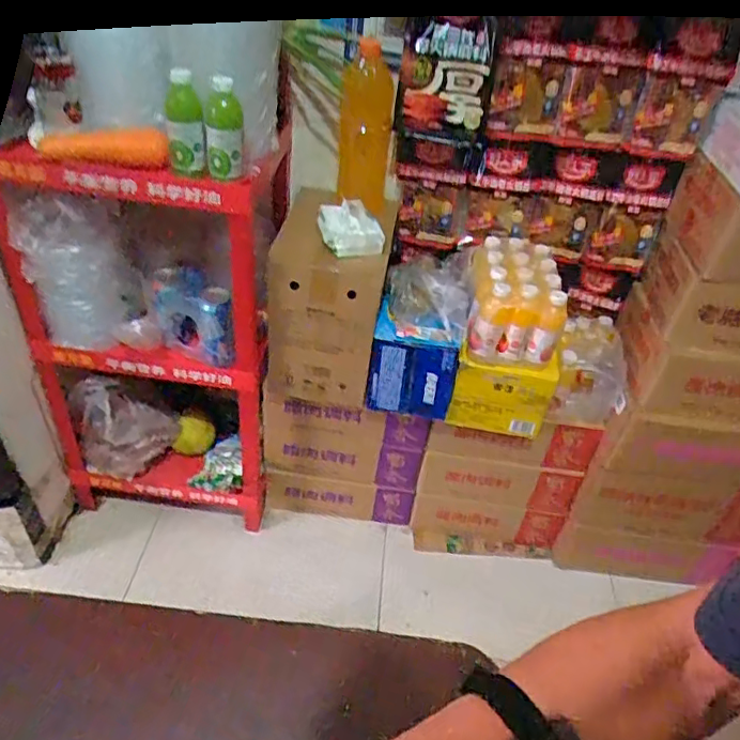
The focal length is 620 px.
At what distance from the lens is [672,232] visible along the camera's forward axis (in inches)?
48.35

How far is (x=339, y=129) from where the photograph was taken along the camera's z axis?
3.802ft

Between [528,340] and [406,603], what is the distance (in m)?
0.719

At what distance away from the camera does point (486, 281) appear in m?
1.112

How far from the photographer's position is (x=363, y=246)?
3.630 ft

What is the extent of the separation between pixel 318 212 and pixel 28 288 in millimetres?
530

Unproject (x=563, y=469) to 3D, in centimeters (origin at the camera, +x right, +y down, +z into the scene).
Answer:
(42.1, 21.8, 135.0)

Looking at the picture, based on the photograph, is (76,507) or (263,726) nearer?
(263,726)

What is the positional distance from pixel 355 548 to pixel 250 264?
76.4 centimetres

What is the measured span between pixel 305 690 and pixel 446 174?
35.50 inches

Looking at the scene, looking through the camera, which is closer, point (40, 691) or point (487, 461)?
point (40, 691)

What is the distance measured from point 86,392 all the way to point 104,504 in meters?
0.356

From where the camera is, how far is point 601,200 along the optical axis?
1136 mm

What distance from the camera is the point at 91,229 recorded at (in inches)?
40.78

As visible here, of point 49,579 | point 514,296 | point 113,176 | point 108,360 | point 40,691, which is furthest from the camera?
point 49,579

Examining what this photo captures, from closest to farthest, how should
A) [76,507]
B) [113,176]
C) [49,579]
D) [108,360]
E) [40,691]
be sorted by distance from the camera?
1. [40,691]
2. [113,176]
3. [108,360]
4. [49,579]
5. [76,507]

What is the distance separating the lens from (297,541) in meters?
1.498

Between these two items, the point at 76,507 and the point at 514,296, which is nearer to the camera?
the point at 514,296

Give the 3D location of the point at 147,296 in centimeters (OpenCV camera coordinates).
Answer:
(-41.6, -13.7, 115.4)

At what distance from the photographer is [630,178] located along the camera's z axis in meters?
1.115

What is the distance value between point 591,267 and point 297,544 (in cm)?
92.0

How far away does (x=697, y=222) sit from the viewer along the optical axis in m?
1.088

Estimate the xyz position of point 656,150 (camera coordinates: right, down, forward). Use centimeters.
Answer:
(50.1, -38.5, 108.3)
